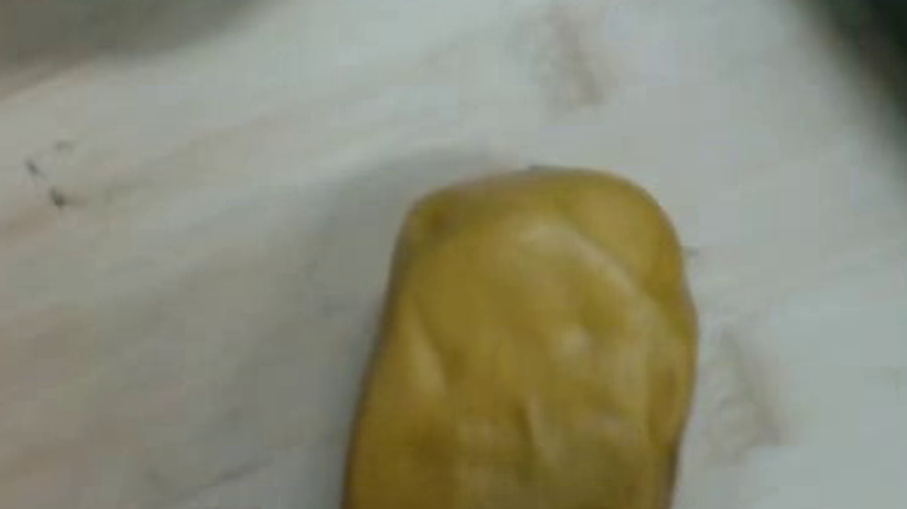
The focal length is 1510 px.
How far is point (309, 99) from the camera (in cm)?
29.3
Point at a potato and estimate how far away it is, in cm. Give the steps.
Location: (522, 435)
Opposite edges: (355, 428), (676, 466)
Size in pixels = sqrt((676 - 355)^2 + (466 - 428)^2) = 323 px
Real size: about 4.9 cm
Distance from the camera = focal length * real size / size in pixels = 1510 * 4.9 / 323 = 22.9 cm
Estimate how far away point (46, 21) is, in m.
0.30
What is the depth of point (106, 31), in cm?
30.0
